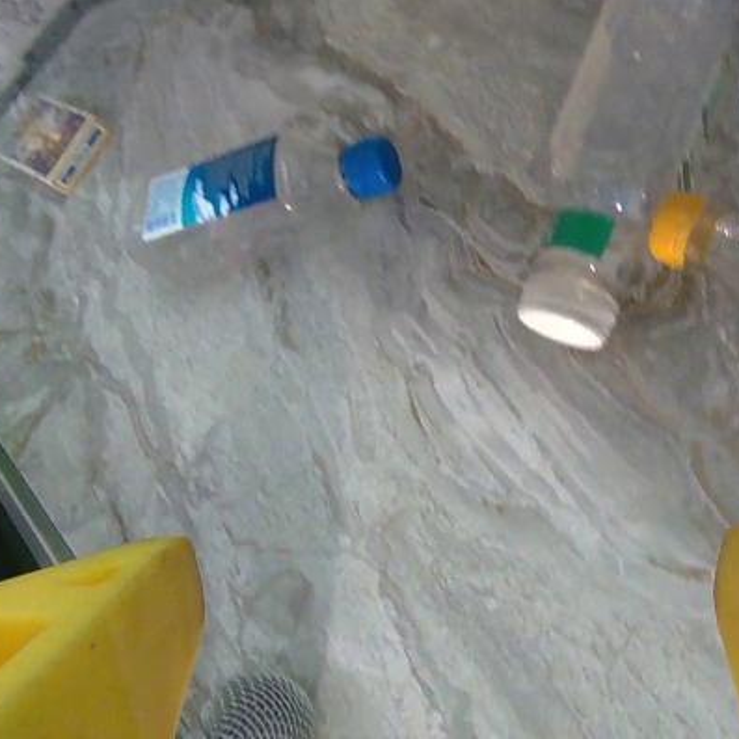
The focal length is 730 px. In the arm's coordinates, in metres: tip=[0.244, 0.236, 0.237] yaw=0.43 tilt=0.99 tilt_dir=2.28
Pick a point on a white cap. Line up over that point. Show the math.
White cap: at (568, 308)
Where the gripper would land: (683, 636)
Gap right in the picture ≈ -0.020 m
Gap up in the picture ≈ 0.119 m
Picture right, in the arm's axes = (cos(yaw), sin(yaw)) = (cos(0.43), sin(0.43)) = (0.909, 0.417)
Picture up, in the arm's axes = (-sin(yaw), cos(yaw)) = (-0.417, 0.909)
Move = gap right * picture right + gap up * picture up = -0.020 * (0.909, 0.417) + 0.119 * (-0.417, 0.909) = (-0.068, 0.100) m
New position = tip + move = (0.244, 0.236) + (-0.068, 0.100) = (0.176, 0.336) m
Distance to move = sqrt((-0.068)^2 + 0.100^2) = 0.121 m
Lined up to begin with (within 0.02 m)? 0.121 >= 0.02, so no
